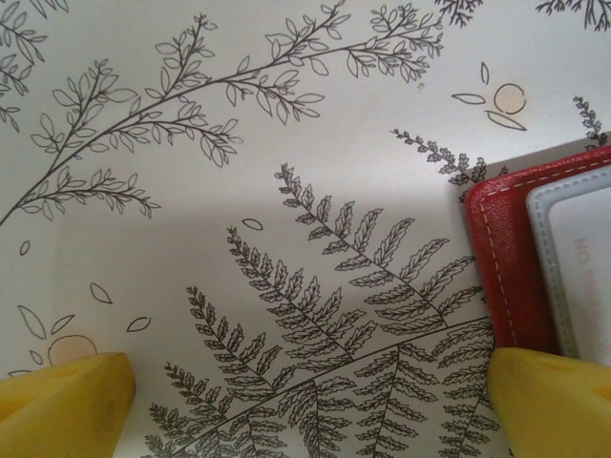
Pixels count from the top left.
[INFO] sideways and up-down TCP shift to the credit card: right: 61 millimeters, up: 38 millimeters
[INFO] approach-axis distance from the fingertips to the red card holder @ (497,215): 12 millimeters
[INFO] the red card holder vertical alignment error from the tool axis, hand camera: up: 36 millimeters
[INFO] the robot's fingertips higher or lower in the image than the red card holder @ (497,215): lower
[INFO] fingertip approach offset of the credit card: 12 millimeters
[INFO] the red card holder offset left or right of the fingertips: right: 43 millimeters
